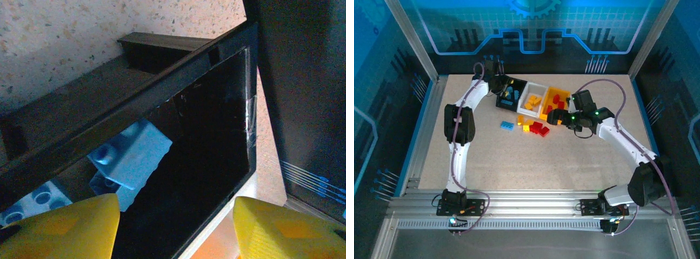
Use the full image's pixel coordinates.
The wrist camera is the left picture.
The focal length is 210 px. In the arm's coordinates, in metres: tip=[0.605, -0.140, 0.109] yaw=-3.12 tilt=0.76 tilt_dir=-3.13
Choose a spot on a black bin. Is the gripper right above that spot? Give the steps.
Black bin: at (162, 80)
Where the gripper would land: (90, 134)
Error right in the image ≈ 0.004 m
Error up in the image ≈ 0.054 m
Image right, in the arm's axes = (cos(yaw), sin(yaw)) = (cos(-3.12), sin(-3.12)) = (-1.000, -0.022)
Image up, in the arm's axes = (-sin(yaw), cos(yaw)) = (0.022, -1.000)
Move = error right × image right + error up × image up = 0.004 × (-1.000, -0.022) + 0.054 × (0.022, -1.000) = (-0.003, -0.054) m
Goal = tip + move = (0.605, -0.140) + (-0.003, -0.054) = (0.602, -0.194) m
Length of the move = √((-0.003)² + (-0.054)²) = 0.054 m
Lined up (within 0.02 m)? 0.054 ≥ 0.02, so no
